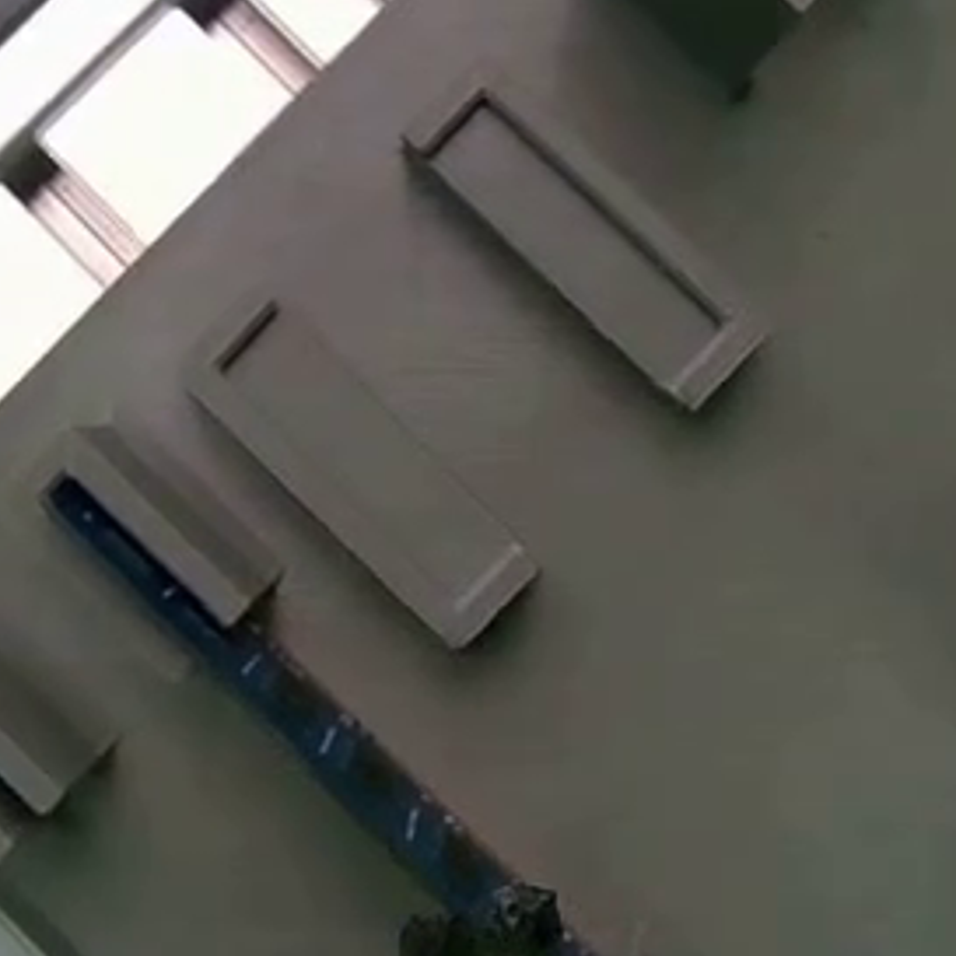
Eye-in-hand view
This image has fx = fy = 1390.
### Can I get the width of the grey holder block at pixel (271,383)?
1.9 cm

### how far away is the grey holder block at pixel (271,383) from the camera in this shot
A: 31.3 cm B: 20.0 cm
B

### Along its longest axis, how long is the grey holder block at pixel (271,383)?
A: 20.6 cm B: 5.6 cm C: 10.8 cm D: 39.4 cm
B

